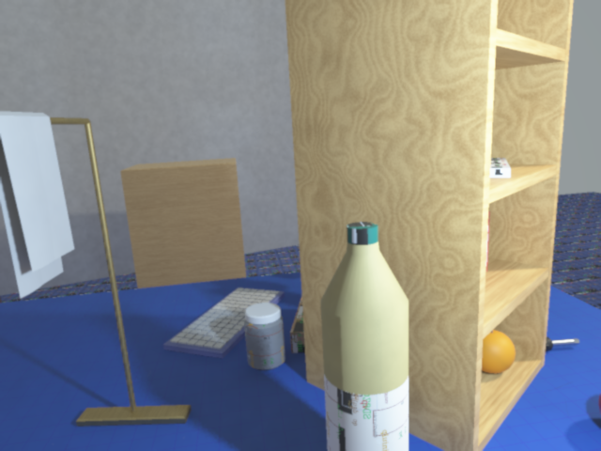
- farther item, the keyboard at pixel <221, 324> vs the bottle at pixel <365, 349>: The keyboard.
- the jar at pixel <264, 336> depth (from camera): 72.6 centimeters.
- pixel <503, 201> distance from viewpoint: 69.6 centimeters.
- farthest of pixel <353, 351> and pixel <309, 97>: Pixel <309, 97>.
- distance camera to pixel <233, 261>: 206.7 centimeters.
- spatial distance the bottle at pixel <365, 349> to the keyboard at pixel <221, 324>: 54.8 centimeters.
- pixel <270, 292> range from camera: 105.7 centimeters.
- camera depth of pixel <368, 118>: 52.5 centimeters.
